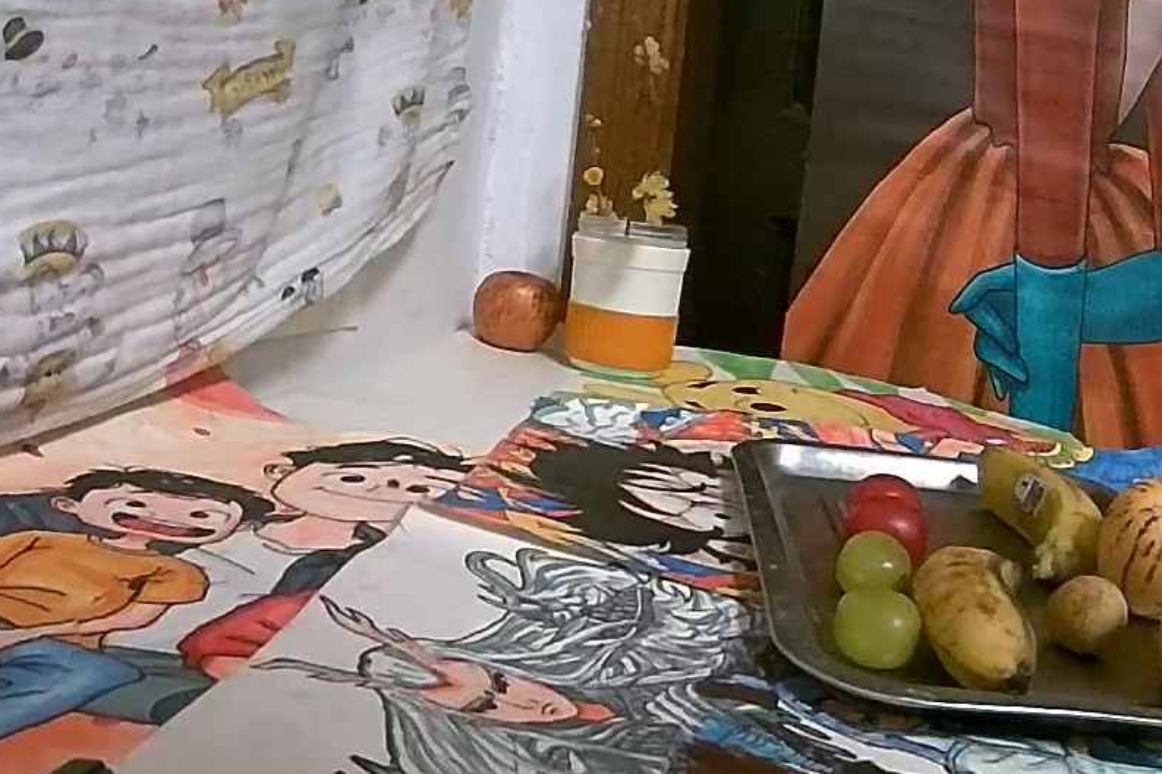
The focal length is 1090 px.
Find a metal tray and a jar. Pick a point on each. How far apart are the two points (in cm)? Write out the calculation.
Metal tray: pixel (1131, 672), depth ≈ 31.3 cm
Jar: pixel (626, 268), depth ≈ 72.9 cm
Difference in the image plane ≈ 24.7 cm
Depth difference = 72.9 - 31.3 = 41.6 cm
Total distance = √(difference in the image plane² + depth difference²) = √(24.7² + 41.6²) = 48.4 cm
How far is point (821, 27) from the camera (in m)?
0.927
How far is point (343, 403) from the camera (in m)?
0.575
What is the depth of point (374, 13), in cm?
56.4
